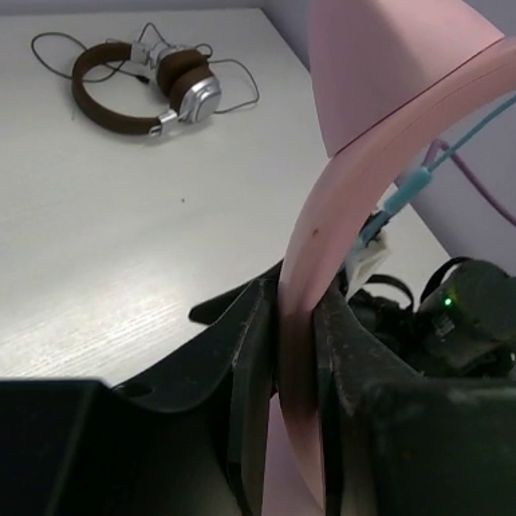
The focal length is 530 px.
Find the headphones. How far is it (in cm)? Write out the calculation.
Location: (178, 69)
Edges: (71, 89), (220, 89)
Apparent span = 220 − 71 = 149 px
Actual span ≈ 19.4 cm
Distance = focal length × actual span / apparent span = 530 × 19.4 / 149 = 69.0 cm
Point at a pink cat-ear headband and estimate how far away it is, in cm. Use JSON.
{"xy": [408, 59], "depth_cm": 11.4}
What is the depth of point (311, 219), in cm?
12.1
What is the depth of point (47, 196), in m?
0.601
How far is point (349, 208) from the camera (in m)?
0.119
